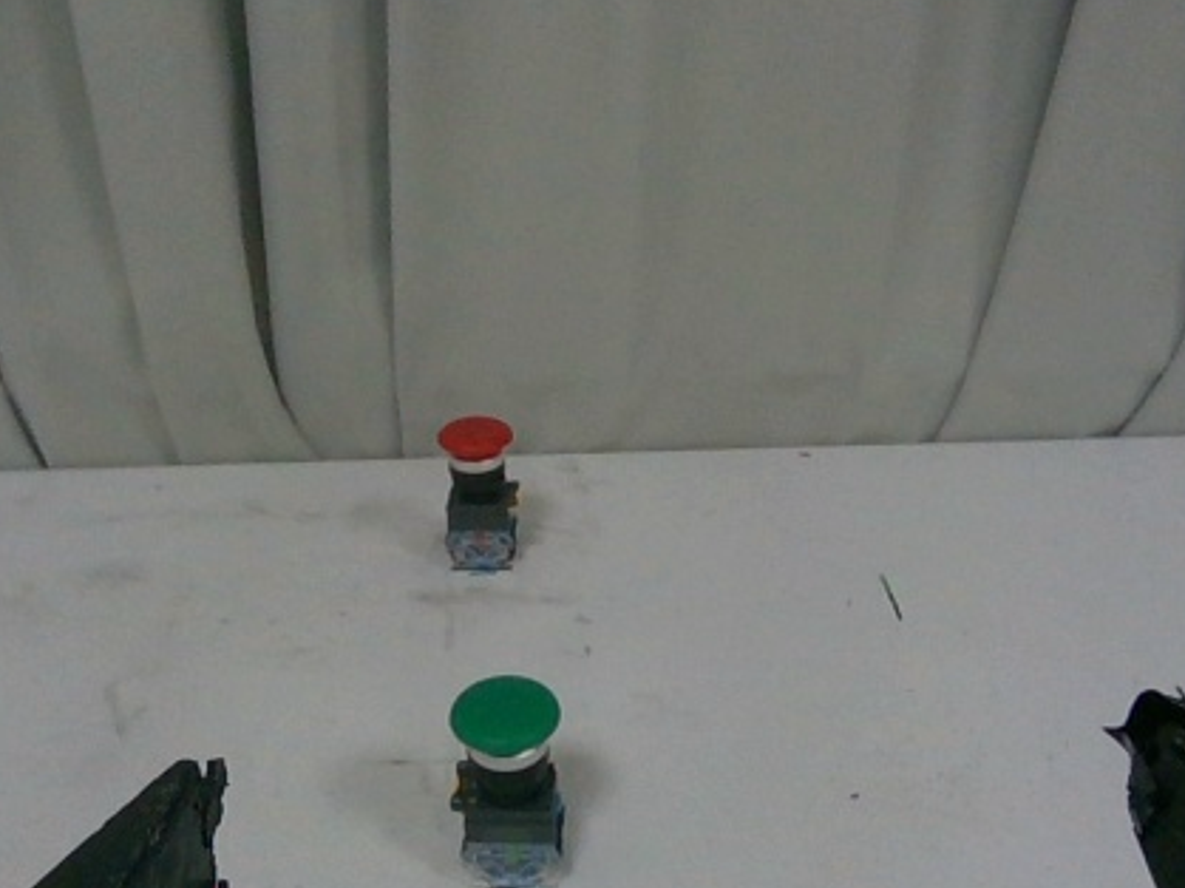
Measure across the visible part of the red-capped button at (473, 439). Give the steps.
Actual size: about 3.7 cm
Opposite edges: (437, 439), (511, 439)
Apparent size = 511 - 437 = 74 px
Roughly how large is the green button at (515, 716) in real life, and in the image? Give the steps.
Actual size: about 3.7 cm
Opposite edges: (452, 716), (559, 716)
Apparent size = 559 - 452 = 107 px
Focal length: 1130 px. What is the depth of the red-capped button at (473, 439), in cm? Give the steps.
Distance from the camera = focal length * actual size / apparent size = 1130 * 3.7 / 74 = 56.5 cm
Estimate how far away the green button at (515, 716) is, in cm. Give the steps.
Distance from the camera = focal length * actual size / apparent size = 1130 * 3.7 / 107 = 39.1 cm
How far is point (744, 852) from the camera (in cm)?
42.7
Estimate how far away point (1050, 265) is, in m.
0.613
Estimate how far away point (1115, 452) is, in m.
0.686
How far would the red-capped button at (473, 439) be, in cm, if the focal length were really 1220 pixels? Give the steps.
Distance from the camera = focal length * actual size / apparent size = 1220 * 3.7 / 74 = 61.0 cm
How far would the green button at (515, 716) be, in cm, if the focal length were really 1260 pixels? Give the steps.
Distance from the camera = focal length * actual size / apparent size = 1260 * 3.7 / 107 = 43.6 cm
